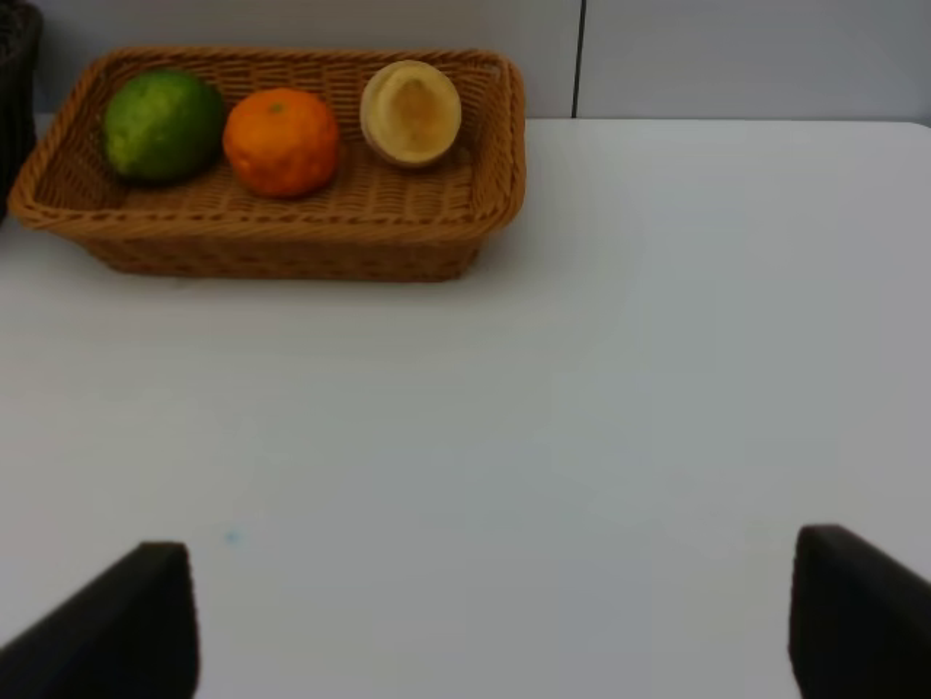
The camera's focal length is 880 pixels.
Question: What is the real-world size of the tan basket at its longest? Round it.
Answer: 32 cm

